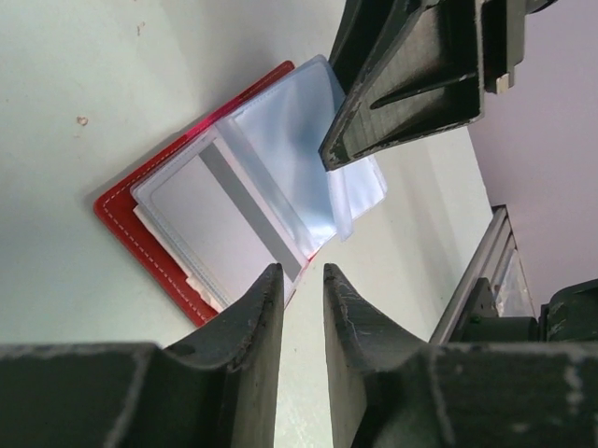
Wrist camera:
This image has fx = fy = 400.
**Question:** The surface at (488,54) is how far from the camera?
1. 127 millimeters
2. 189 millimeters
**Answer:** 2

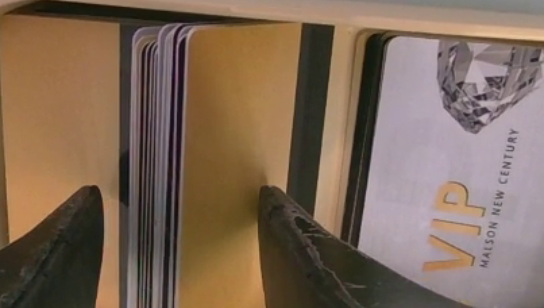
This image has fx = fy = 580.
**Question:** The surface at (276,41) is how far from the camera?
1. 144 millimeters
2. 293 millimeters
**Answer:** 1

